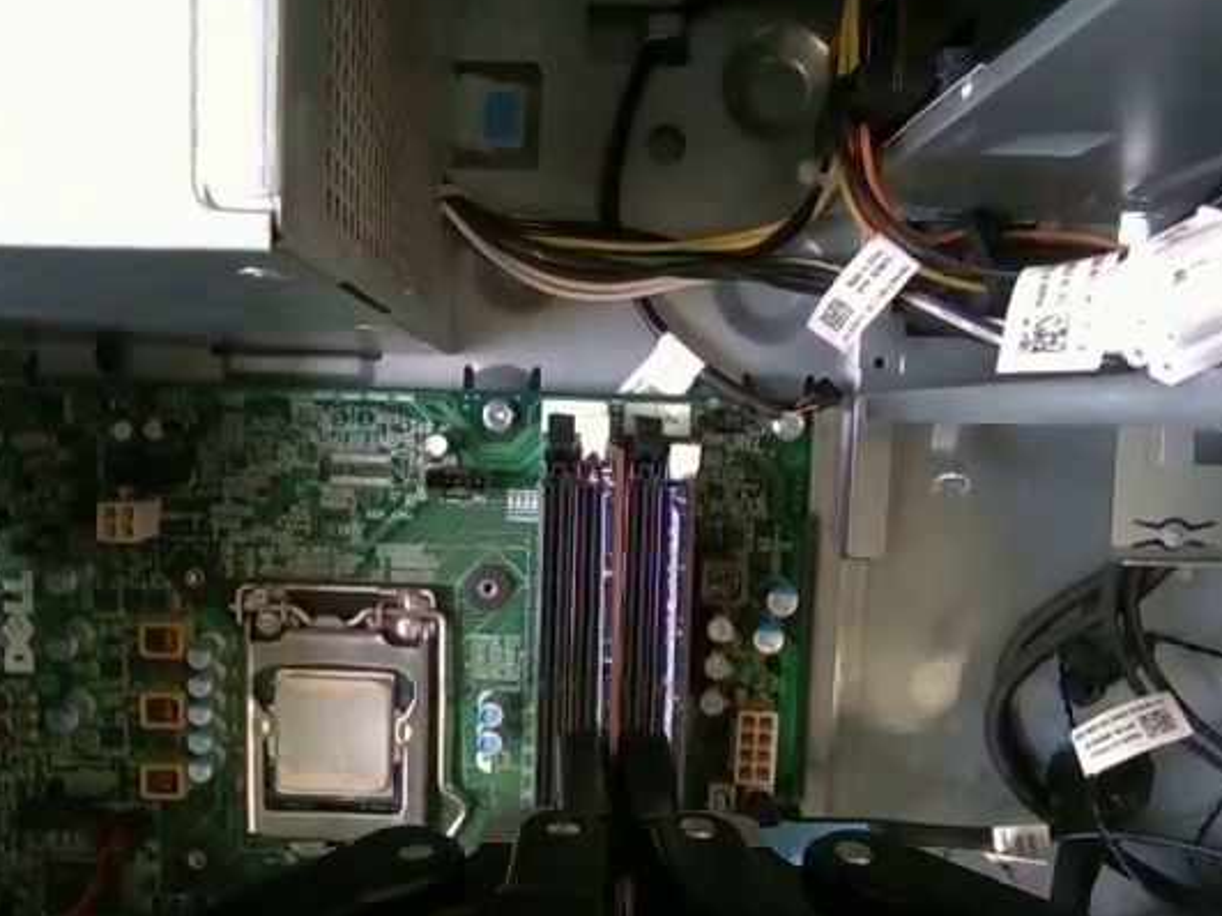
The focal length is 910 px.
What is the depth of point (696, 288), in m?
0.232
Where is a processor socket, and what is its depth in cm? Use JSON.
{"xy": [346, 661], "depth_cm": 22.7}
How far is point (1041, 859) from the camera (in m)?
0.216
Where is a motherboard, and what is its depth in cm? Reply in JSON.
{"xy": [166, 640], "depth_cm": 22.5}
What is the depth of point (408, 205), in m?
0.163
